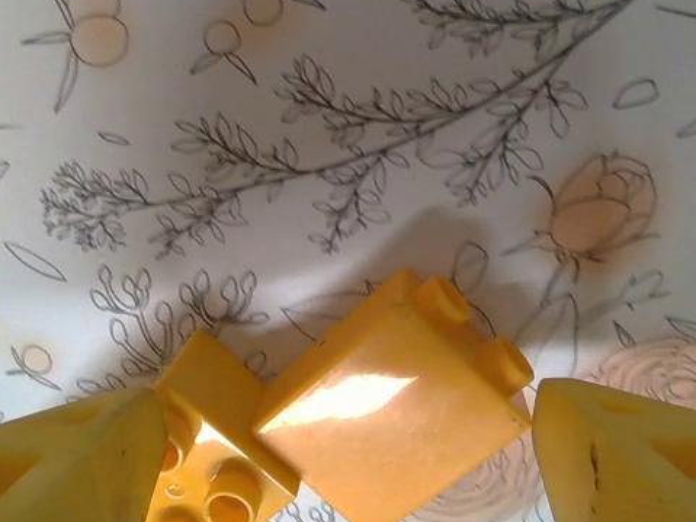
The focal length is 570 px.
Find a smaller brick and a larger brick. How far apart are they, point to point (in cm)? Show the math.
Smaller brick: at (212, 454), depth ~ 9.9 cm
Larger brick: at (381, 416), depth ~ 9.6 cm
Gap in the image plane ~ 3.0 cm
Depth gap = 9.9 - 9.6 = 0.3 cm
Total distance = sqrt(gap in the image plane**2 + depth gap**2) = sqrt(3.0**2 + 0.3**2) = 3.0 cm
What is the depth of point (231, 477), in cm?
9.8
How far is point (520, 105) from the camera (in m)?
0.094
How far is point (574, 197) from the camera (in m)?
0.097
